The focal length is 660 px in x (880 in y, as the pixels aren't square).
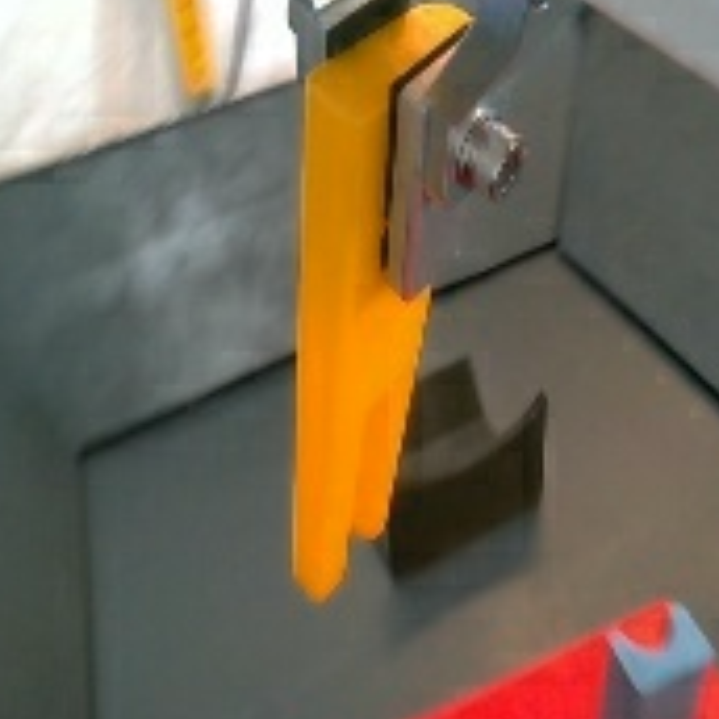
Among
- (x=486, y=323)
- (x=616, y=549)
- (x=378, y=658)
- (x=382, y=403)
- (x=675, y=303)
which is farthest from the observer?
(x=486, y=323)

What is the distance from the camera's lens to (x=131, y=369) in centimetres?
58.7

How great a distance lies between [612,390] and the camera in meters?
0.55

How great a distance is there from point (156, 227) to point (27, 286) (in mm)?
122

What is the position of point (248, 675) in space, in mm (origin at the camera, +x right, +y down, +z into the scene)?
(-71, 153, 420)

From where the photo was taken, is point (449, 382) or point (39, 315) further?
point (39, 315)

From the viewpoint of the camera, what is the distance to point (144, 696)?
41.9 centimetres

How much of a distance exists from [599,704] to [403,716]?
11.7 cm

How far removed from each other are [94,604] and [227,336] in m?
0.22

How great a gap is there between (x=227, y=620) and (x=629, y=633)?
0.837 ft

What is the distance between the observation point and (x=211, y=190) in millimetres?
630

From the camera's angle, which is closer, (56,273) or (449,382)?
(449,382)

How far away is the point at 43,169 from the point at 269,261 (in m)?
0.22

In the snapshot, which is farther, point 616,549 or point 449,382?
point 449,382

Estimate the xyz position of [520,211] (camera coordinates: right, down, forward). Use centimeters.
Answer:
(16.9, -11.7, 69.2)

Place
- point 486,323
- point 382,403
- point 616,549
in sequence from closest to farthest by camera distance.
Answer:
point 382,403 → point 616,549 → point 486,323

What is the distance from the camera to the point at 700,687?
291 millimetres

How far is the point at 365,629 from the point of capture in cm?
43.2

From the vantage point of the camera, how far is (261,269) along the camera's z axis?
24.64 inches

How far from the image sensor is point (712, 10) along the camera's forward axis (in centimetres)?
6.8

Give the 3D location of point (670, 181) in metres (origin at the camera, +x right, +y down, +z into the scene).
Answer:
(0.286, -0.122, 0.605)

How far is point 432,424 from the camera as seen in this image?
526 millimetres

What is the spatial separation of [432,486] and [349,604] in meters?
0.09
